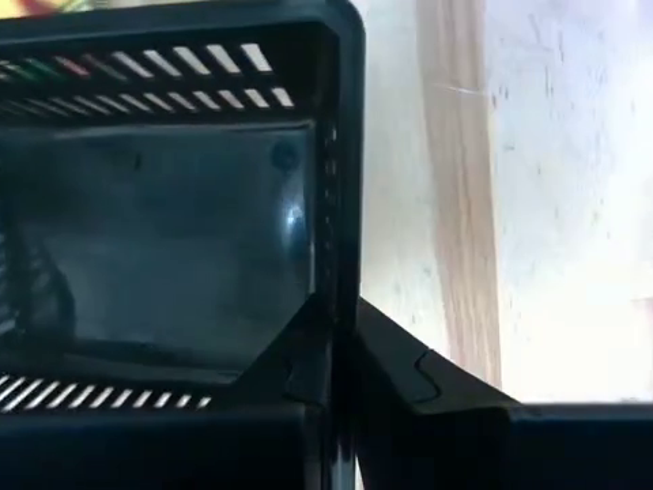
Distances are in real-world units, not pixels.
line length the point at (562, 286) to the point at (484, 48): 83 millimeters
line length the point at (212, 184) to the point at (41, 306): 80 millimeters
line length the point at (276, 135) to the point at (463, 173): 61 millimeters
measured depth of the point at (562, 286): 156 millimeters
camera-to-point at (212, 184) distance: 142 millimeters
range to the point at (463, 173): 146 millimeters
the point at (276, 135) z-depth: 138 millimeters
